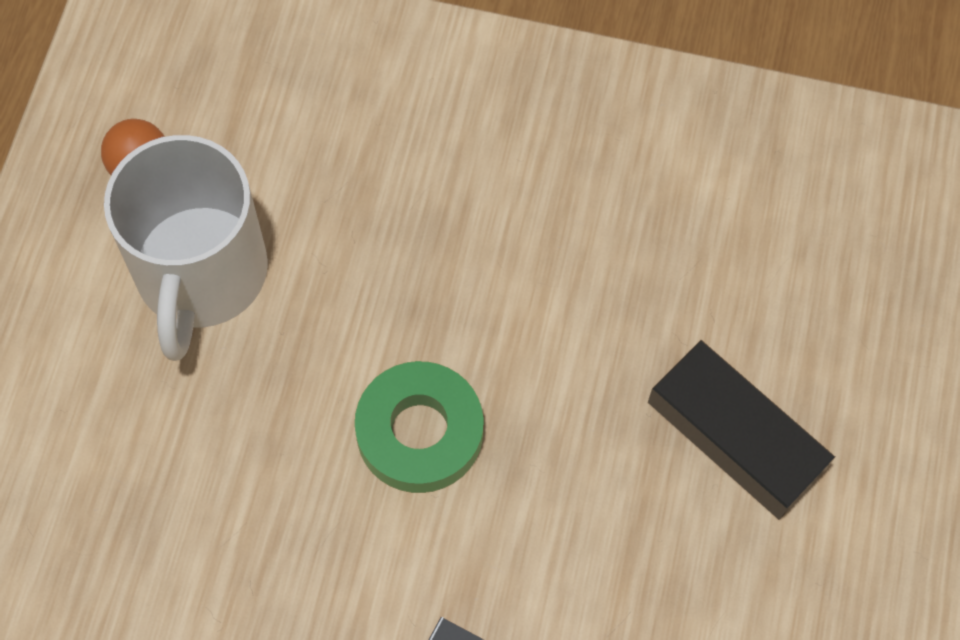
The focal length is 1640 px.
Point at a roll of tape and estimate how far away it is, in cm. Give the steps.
Location: (412, 392)
Opposite edges: (418, 361), (418, 492)
Span in the image = 492 − 361 = 131 px
Actual span ≈ 7.5 cm
Depth = focal length × actual span / span in the image = 1640 × 7.5 / 131 = 93.9 cm
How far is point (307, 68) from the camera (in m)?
1.02
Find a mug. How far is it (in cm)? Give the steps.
Location: (186, 220)
Opposite edges: (151, 141), (228, 320)
Span in the image = √((228 − 151)² + (320 − 141)²) = 195 px
Actual span ≈ 11.4 cm
Depth = focal length × actual span / span in the image = 1640 × 11.4 / 195 = 95.9 cm
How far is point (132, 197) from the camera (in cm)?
92.1
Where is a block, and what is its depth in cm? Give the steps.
Location: (740, 429)
Opposite edges: (673, 368), (807, 488)
Span in the image = √((807 − 673)² + (488 − 368)²) = 180 px
Actual span ≈ 9.9 cm
Depth = focal length × actual span / span in the image = 1640 × 9.9 / 180 = 90.2 cm
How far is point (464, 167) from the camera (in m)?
0.99
